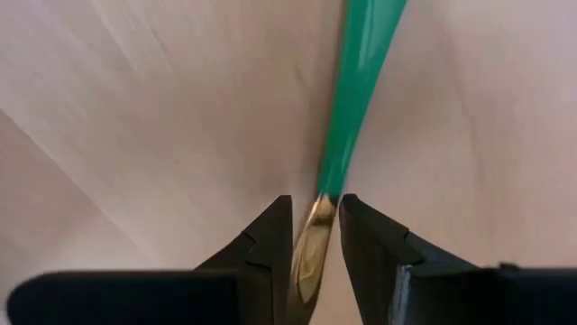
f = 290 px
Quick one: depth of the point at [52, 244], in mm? Approximately 128 mm.
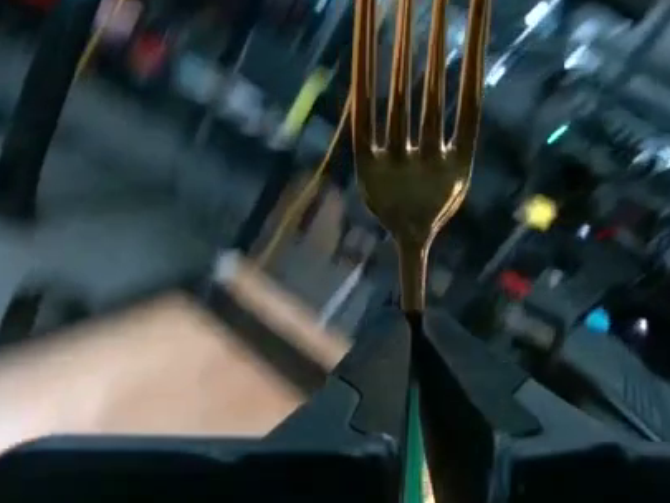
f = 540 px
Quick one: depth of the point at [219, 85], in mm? Approximately 2264 mm.
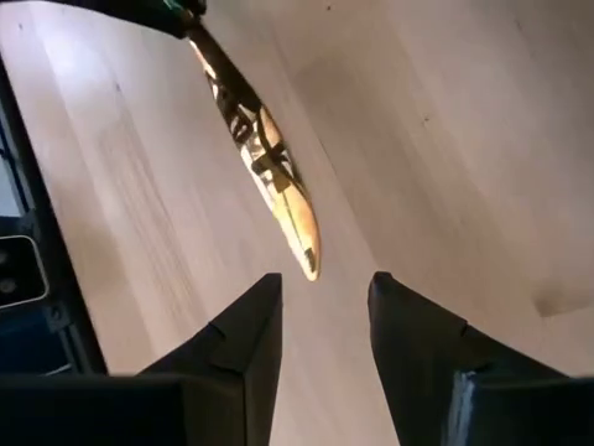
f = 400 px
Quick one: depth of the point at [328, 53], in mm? Approximately 172 mm.
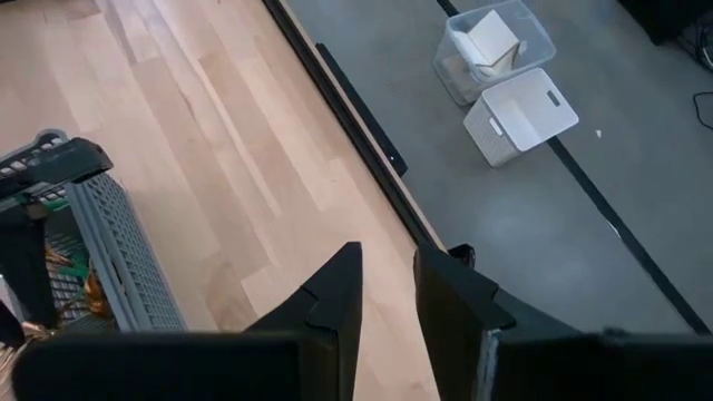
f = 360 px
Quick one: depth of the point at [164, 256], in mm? Approximately 469 mm.
